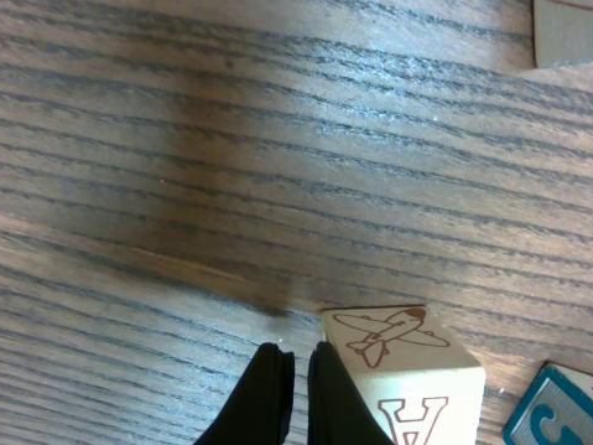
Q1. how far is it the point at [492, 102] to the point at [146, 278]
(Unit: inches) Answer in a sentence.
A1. The vector from the point at [492, 102] to the point at [146, 278] has a length of 3.8 in.

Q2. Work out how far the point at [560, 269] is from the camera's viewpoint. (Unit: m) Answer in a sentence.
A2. The range from the camera to the point at [560, 269] is 0.115 m.

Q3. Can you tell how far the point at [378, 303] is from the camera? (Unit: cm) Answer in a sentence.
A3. The camera is separated from the point at [378, 303] by 11.2 cm.

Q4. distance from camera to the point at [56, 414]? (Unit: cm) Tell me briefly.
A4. The point at [56, 414] sits 11.0 cm from the camera.

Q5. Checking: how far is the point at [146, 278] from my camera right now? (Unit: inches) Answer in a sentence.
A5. The camera is separated from the point at [146, 278] by 4.0 in.

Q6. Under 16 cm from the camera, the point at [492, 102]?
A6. yes

